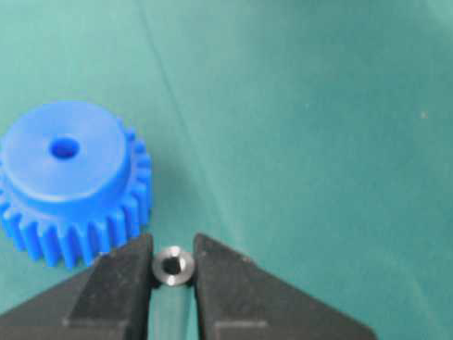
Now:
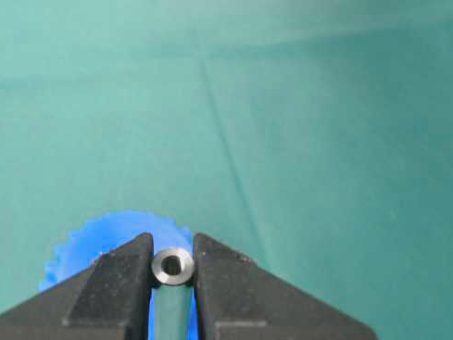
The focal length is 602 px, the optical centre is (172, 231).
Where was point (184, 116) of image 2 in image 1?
[118, 34]
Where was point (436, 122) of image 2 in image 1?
[350, 27]
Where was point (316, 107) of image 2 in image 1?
[240, 20]
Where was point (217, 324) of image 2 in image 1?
on the gripper
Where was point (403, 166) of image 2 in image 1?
[320, 65]
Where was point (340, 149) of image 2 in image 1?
[262, 55]
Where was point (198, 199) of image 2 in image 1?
[133, 104]
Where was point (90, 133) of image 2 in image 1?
[30, 54]
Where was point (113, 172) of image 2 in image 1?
[53, 86]
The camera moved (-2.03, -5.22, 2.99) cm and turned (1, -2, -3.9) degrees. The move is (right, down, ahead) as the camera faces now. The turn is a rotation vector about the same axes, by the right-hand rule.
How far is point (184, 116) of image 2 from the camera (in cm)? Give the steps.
In image 1: (118, 34)
Lens distortion: small
With the camera's turn undone = (118, 34) rotated by (-1, 2, 3.9) degrees = (152, 43)
Disparity in y = 43 - 116 = -73 px
Pixels from centre = 43 - 231 = -188 px
Depth = (focal length * move down - pixels from centre * move ahead) / disparity = (602 * (-5.22) - (-188) * 2.99) / (-73) = (-3142.44 - (-562.12)) / (-73) = -2580.32 / (-73) = 35.3 cm
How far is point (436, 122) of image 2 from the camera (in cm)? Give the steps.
In image 1: (350, 27)
Lens distortion: small
With the camera's turn undone = (350, 27) rotated by (-1, 2, 3.9) degrees = (385, 50)
Disparity in y = 50 - 122 = -72 px
Pixels from centre = 50 - 231 = -181 px
Depth = (focal length * move down - pixels from centre * move ahead) / disparity = (602 * (-5.22) - (-181) * 2.99) / (-72) = (-3142.44 - (-541.19)) / (-72) = -2601.25 / (-72) = 36.1 cm
